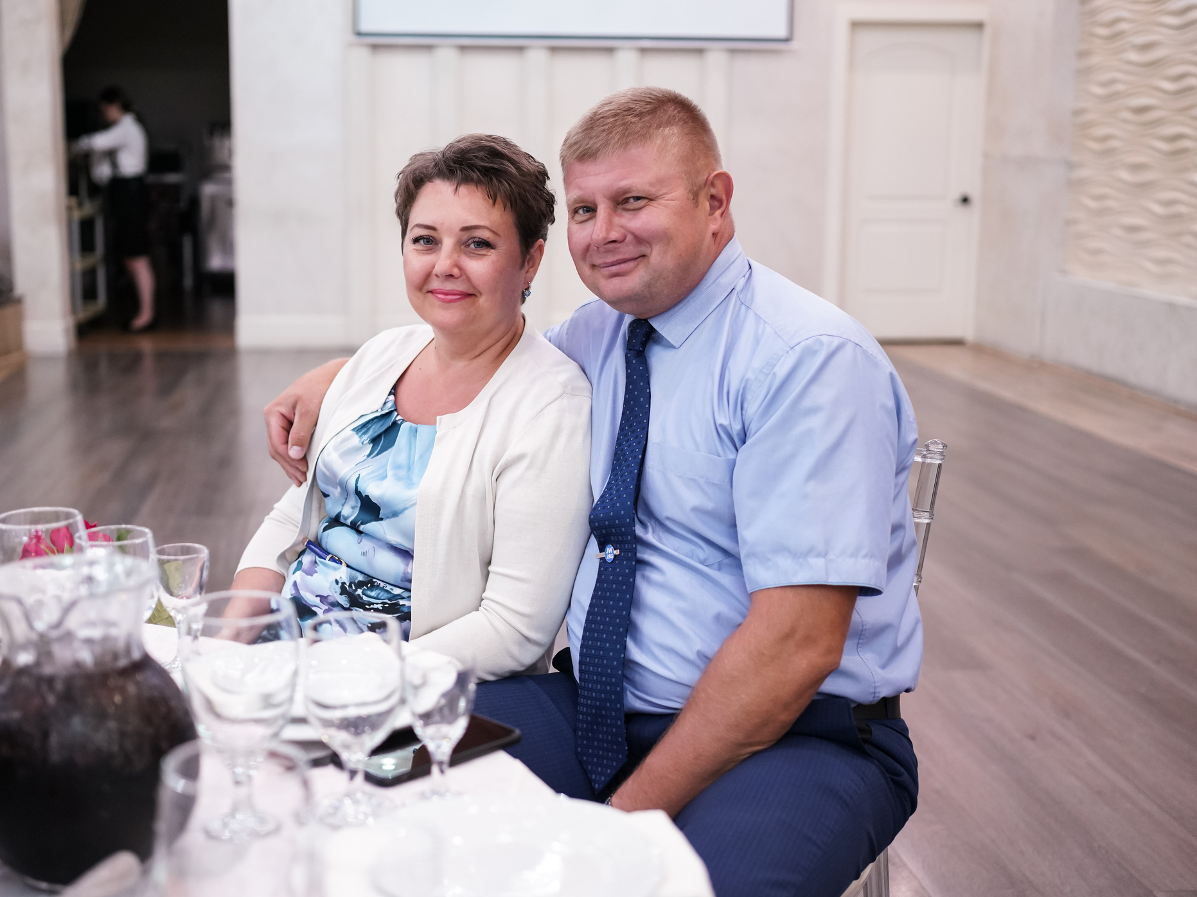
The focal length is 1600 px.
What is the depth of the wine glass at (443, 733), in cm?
127.3
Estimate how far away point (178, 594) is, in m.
1.571
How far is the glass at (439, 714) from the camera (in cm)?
127.3
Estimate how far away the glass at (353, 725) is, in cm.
125.1
